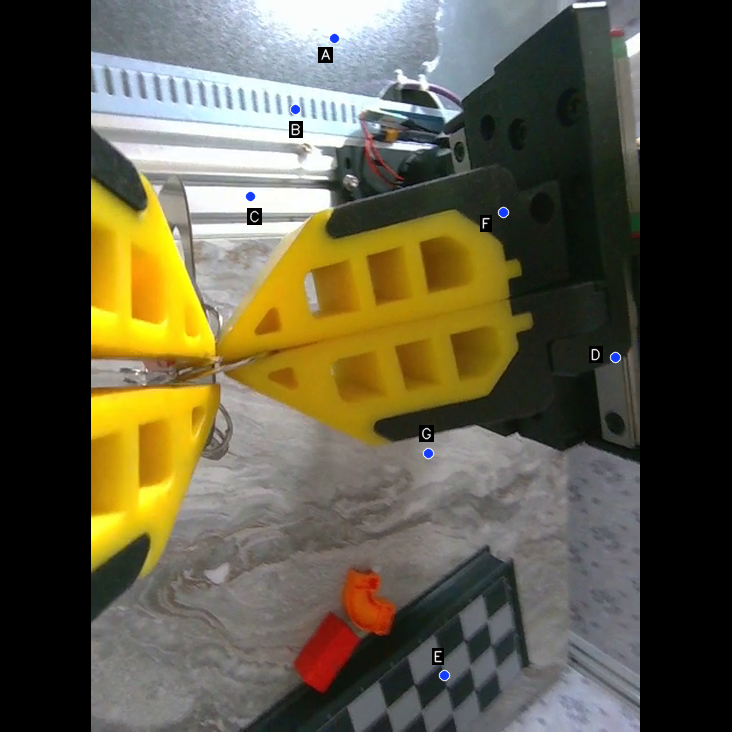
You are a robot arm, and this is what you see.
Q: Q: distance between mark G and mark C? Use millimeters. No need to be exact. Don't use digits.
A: Three hundred thirty-three millimetres
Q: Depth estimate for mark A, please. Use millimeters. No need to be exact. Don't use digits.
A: Four hundred eight millimetres
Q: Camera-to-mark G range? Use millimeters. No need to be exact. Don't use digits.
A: Five hundred twenty-three millimetres
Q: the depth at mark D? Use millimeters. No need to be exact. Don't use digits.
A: Ninety-eight millimetres
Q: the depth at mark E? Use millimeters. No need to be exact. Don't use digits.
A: Five hundred eighteen millimetres
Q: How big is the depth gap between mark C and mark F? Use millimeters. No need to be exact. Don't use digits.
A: Two hundred ninety-three millimetres
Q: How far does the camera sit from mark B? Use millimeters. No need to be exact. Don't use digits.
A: Three hundred ninety-five millimetres
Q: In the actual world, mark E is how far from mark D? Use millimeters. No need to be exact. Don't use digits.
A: Five hundred fifty-six millimetres
